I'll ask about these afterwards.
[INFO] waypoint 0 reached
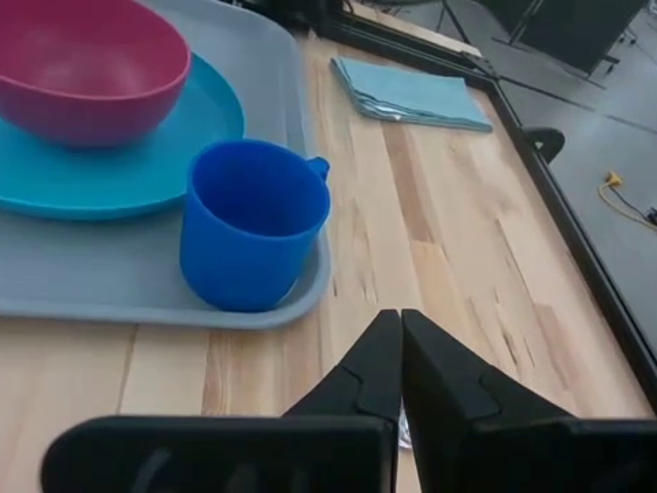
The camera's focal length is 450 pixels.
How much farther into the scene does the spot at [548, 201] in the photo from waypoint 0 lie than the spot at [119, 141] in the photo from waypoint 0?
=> approximately 22.4 centimetres
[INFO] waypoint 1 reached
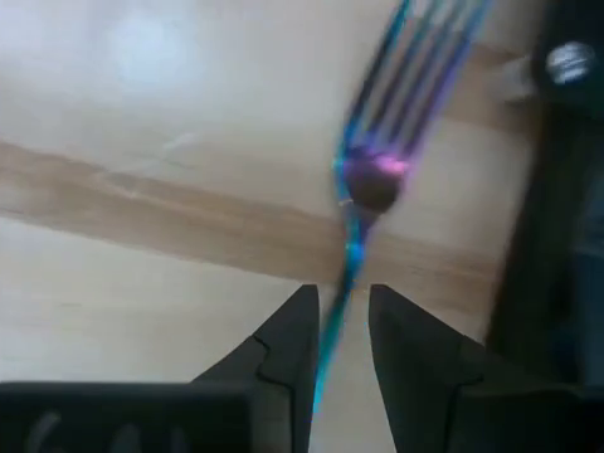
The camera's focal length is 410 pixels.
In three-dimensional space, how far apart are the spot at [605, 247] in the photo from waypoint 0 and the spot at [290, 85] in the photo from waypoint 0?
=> approximately 235.1 centimetres
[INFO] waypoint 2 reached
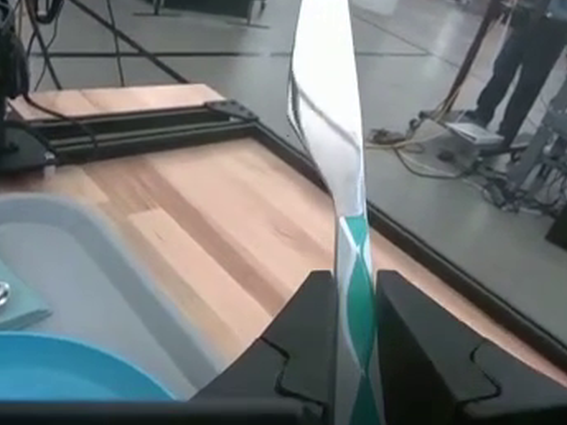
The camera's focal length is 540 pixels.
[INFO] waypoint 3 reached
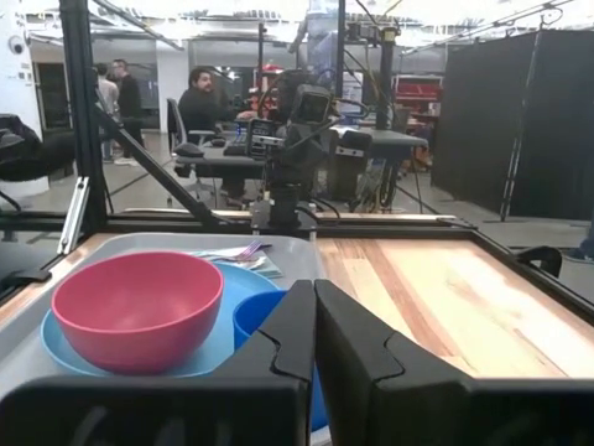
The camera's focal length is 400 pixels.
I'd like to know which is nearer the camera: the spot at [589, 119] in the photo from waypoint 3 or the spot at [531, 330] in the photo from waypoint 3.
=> the spot at [531, 330] in the photo from waypoint 3
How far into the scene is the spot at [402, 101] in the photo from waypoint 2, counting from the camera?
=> approximately 412.7 centimetres
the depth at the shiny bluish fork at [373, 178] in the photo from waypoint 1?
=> approximately 12.7 centimetres
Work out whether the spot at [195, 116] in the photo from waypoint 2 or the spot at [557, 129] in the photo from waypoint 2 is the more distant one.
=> the spot at [557, 129] in the photo from waypoint 2
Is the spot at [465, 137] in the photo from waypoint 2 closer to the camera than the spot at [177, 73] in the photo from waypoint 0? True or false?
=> false
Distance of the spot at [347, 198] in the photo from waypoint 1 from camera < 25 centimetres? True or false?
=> true
